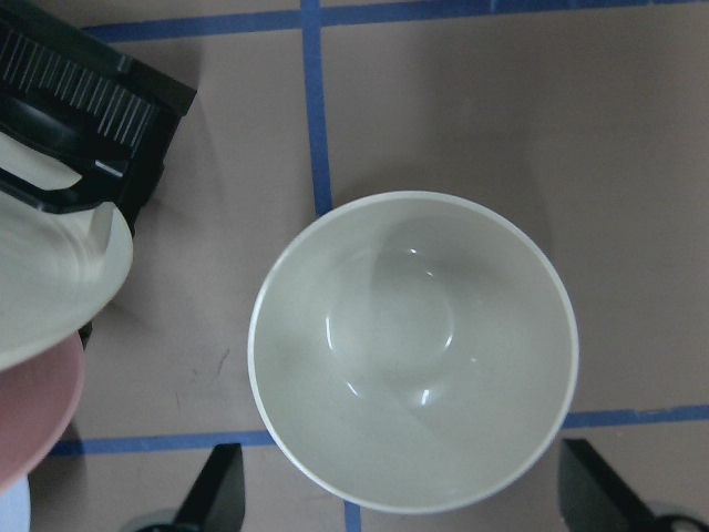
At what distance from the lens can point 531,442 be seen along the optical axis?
248 millimetres

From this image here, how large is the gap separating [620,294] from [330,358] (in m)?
0.17

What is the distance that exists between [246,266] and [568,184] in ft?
0.62

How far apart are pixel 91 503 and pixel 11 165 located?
21.3cm

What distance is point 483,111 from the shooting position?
0.928ft

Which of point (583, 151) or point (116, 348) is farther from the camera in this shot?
point (116, 348)

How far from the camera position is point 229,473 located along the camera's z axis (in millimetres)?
132

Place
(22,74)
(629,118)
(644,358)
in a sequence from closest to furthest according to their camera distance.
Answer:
(22,74), (629,118), (644,358)

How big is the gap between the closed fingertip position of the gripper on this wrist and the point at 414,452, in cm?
12.6

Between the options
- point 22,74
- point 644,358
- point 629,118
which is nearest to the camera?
point 22,74

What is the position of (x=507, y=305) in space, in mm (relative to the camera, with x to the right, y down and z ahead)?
(80, 20, 275)

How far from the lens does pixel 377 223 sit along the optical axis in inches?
9.97

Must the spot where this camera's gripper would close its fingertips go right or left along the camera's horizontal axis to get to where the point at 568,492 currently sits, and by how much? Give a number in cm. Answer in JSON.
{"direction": "right", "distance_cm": 4.4}

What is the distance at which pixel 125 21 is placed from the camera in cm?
27.6

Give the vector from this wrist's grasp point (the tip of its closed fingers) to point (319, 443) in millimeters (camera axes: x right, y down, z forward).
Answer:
(-32, 33, 104)

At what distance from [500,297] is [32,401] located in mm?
242

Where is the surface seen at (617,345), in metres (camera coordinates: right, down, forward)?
(0.154, 0.046, 0.304)

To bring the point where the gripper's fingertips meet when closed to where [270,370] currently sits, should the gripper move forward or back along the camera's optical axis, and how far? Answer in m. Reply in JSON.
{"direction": "forward", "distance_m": 0.090}

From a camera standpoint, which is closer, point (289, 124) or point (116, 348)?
point (289, 124)

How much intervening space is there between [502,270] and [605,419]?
0.13m

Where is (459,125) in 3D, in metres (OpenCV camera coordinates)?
(0.056, -0.079, 0.284)

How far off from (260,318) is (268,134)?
0.11 metres

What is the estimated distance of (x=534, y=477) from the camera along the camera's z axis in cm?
32.0

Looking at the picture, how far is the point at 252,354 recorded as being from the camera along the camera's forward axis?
0.23 metres

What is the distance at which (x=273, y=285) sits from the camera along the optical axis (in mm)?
231

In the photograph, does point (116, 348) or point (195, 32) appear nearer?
point (195, 32)

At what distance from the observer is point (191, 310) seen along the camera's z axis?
0.30m
